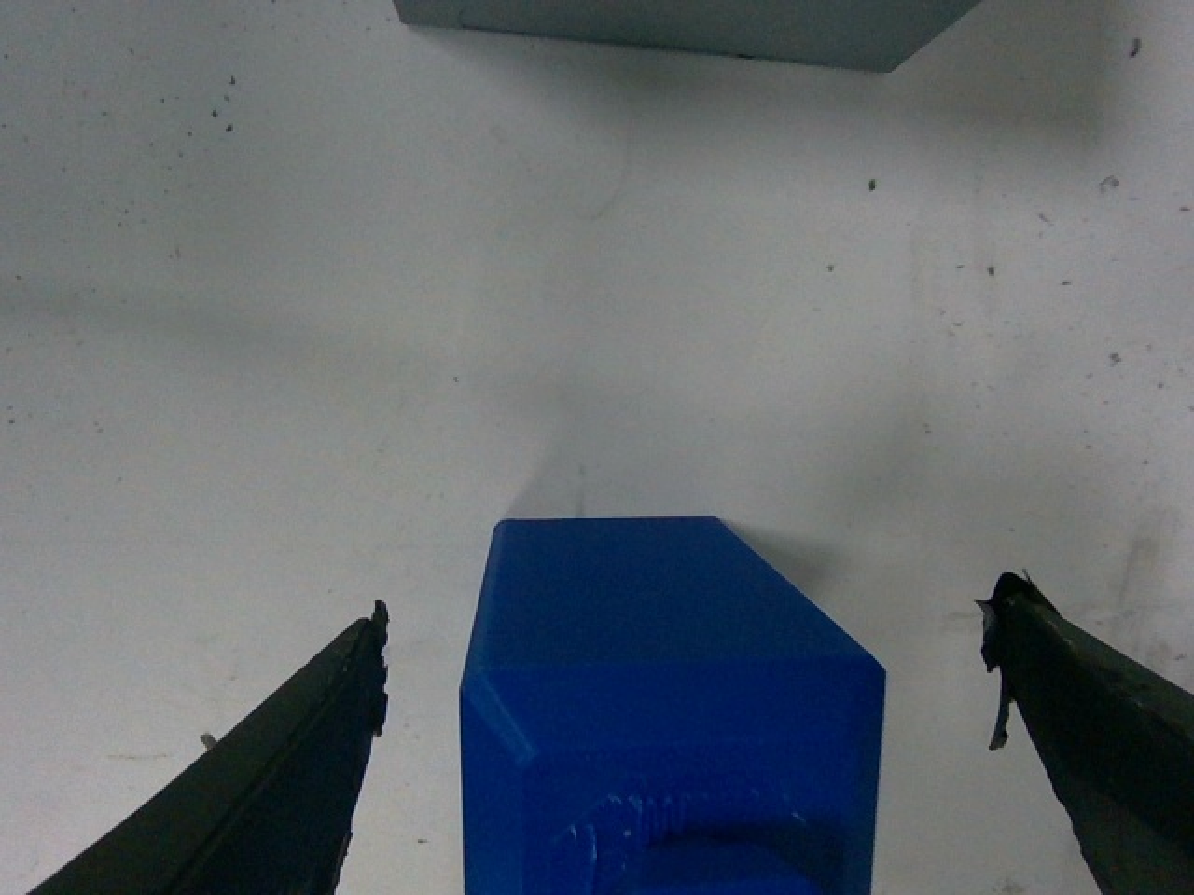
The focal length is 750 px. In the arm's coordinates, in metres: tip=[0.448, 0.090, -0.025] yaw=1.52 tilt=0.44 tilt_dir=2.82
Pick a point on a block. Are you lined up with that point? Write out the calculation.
Block: at (663, 692)
Where the gripper would land: (656, 622)
Error right in the picture ≈ -0.004 m
Error up in the picture ≈ 0.001 m
Picture right, in the arm's axes = (cos(yaw), sin(yaw)) = (cos(1.52), sin(1.52)) = (0.051, 0.999)
Picture up, in the arm's axes = (-sin(yaw), cos(yaw)) = (-0.999, 0.051)
Move = error right × picture right + error up × picture up = -0.004 × (0.051, 0.999) + 0.001 × (-0.999, 0.051) = (-0.001, -0.004) m
New position = tip + move = (0.448, 0.090) + (-0.001, -0.004) = (0.447, 0.086) m
Length of the move = √((-0.001)² + (-0.004)²) = 0.004 m
Lined up (within 0.02 m)? 0.004 < 0.02, so yes
